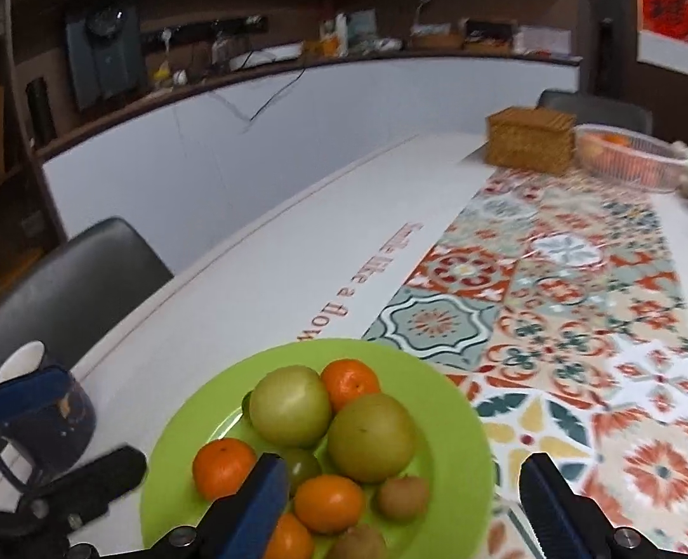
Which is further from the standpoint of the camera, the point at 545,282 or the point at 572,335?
the point at 545,282

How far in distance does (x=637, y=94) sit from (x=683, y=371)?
2035 millimetres

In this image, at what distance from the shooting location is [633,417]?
0.203 metres

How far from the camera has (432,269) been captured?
39.8 centimetres

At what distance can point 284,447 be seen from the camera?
8.15 inches

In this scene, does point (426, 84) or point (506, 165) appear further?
point (426, 84)

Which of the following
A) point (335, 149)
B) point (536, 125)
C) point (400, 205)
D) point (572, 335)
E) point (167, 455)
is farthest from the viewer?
point (335, 149)

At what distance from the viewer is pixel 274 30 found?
1614 millimetres

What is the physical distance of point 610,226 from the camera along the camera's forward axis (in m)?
0.445

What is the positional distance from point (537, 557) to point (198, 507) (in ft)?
0.662

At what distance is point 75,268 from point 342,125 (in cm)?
129.2

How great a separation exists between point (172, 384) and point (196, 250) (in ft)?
2.729

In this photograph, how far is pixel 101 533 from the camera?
0.642ft

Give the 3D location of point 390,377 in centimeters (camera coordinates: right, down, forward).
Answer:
(3.1, 6.6, 25.8)

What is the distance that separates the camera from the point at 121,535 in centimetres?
19.4

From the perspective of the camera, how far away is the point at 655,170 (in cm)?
54.3

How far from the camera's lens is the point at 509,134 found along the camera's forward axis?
0.642 meters

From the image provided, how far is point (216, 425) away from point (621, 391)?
0.295m

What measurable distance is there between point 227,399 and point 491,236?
0.343m

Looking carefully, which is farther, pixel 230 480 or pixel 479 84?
pixel 479 84

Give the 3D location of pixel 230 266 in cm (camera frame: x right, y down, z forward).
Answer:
(-14.4, -1.9, 48.3)

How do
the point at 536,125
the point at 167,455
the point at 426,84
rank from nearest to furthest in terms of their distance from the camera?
1. the point at 167,455
2. the point at 536,125
3. the point at 426,84

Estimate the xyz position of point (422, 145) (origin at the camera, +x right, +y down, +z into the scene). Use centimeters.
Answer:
(17.3, -32.1, 87.5)
